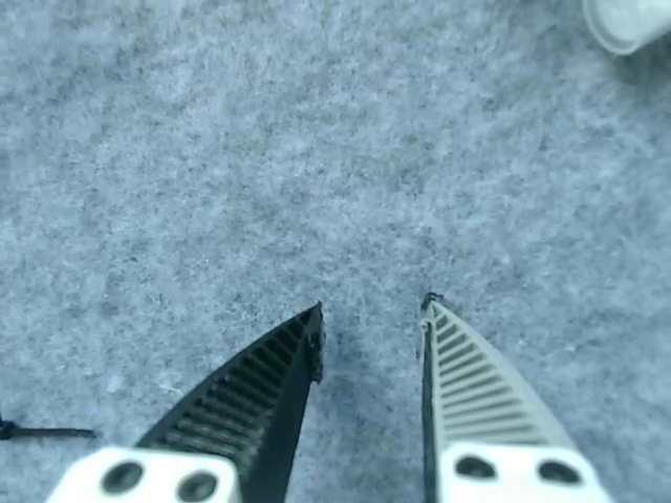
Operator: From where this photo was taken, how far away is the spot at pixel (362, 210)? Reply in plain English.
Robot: The z-distance from the camera to the spot at pixel (362, 210) is 13.2 centimetres.
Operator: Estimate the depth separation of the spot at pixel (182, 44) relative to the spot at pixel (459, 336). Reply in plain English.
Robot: Relative to the spot at pixel (459, 336), the spot at pixel (182, 44) is further back by 3.3 centimetres.
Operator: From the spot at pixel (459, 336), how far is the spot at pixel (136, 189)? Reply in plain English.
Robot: Straight-line distance, the spot at pixel (459, 336) to the spot at pixel (136, 189): 10.3 centimetres.
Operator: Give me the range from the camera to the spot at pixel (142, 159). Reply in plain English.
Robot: Along the camera's viewing axis, the spot at pixel (142, 159) is 14.3 centimetres out.
